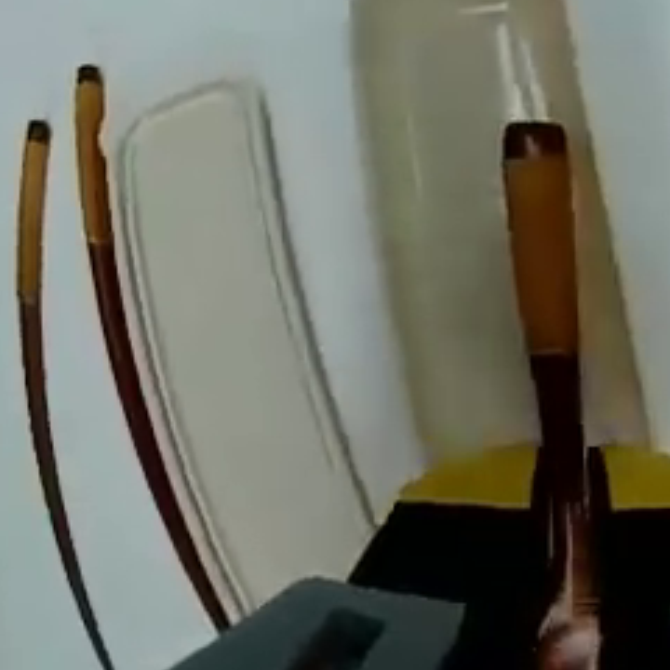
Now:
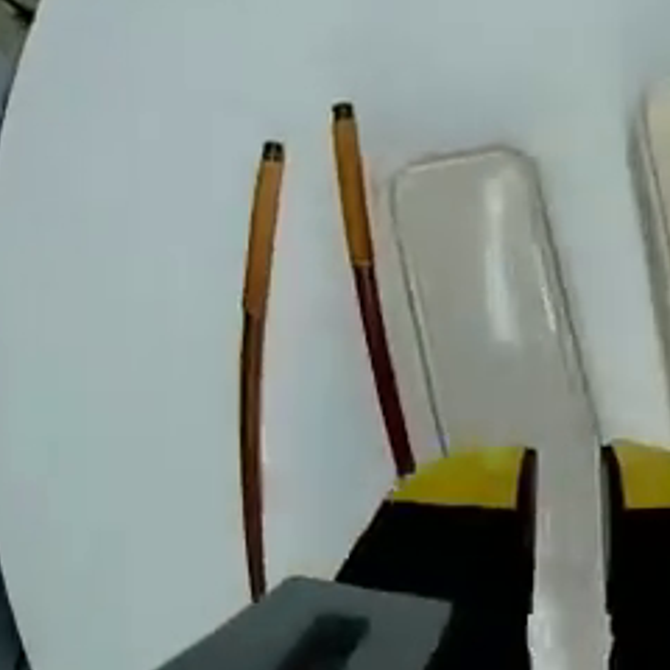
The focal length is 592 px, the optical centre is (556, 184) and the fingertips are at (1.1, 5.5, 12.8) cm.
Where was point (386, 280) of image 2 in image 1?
[122, 256]
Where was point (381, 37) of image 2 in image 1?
out of view
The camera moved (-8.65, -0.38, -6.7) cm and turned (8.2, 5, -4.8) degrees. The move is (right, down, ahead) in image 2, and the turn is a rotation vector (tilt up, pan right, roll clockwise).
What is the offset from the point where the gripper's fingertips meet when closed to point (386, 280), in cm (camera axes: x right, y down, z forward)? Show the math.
Match in image 1: (122, 256)
Lens distortion: too large to triangulate
Depth ≈ 19.3 cm
Right of the camera ≈ -5.8 cm
Down from the camera ≈ 3.3 cm
Offset = (right, down, depth) - fingertips = (-5.8, 3.3, 19.3) - (1.1, 5.5, 12.8) = (-6.9, -2.2, 6.5) cm
Is that point where the fingertips would close? no
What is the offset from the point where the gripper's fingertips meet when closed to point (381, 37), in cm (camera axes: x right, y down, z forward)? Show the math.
Match in image 1: out of view, so can't triangulate
Depth ≈ 22.2 cm
Right of the camera ≈ -7.0 cm
Down from the camera ≈ -5.8 cm
Offset = (right, down, depth) - fingertips = (-7.0, -5.8, 22.2) - (1.1, 5.5, 12.8) = (-8.1, -11.3, 9.4) cm
Is that point where the fingertips would close? no
